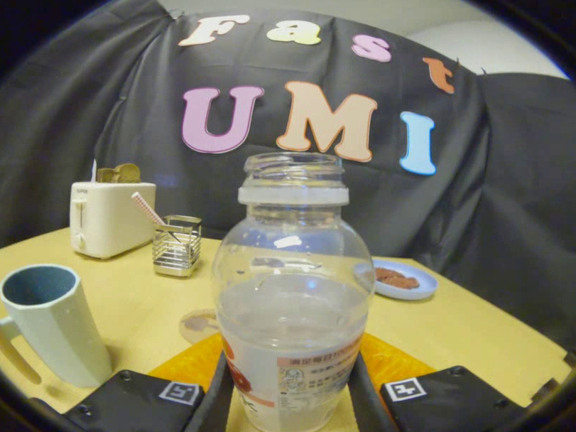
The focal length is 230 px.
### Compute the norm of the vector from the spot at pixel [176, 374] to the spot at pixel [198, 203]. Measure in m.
0.73 meters

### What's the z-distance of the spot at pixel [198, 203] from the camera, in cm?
74 centimeters

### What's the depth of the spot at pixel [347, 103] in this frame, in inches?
29 inches

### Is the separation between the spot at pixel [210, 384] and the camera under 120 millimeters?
Yes

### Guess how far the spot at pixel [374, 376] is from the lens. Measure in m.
0.07 meters

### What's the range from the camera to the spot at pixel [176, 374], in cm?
7 centimeters

